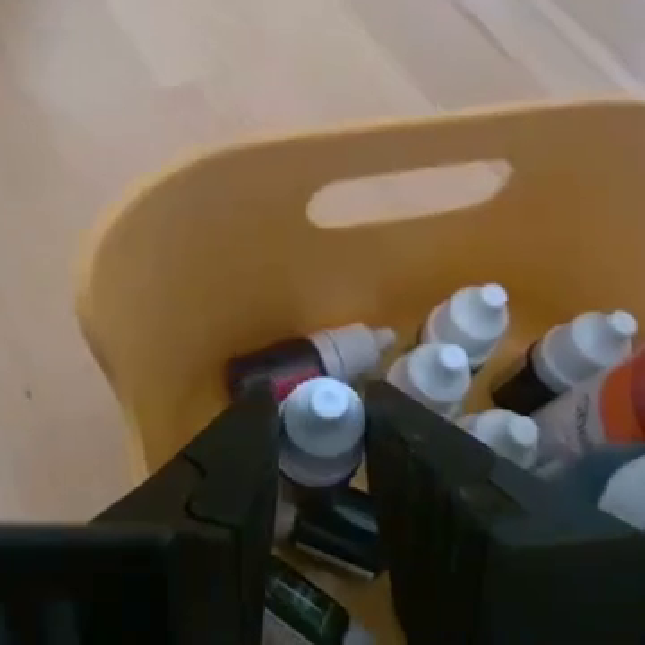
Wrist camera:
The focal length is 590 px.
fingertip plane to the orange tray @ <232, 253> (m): 0.027
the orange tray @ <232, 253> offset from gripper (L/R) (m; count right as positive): -0.018
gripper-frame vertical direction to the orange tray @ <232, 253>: up
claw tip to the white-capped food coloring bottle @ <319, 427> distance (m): 0.011
